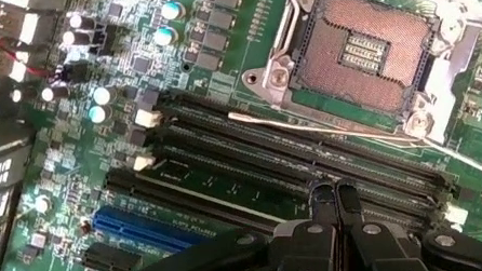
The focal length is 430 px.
Do you know how wide the empty CPU socket is? Tell me briefly.
Close to 2.3 inches.

What's the range from the camera to the empty CPU socket? Answer in a sentence.
The camera is 8.0 inches from the empty CPU socket.

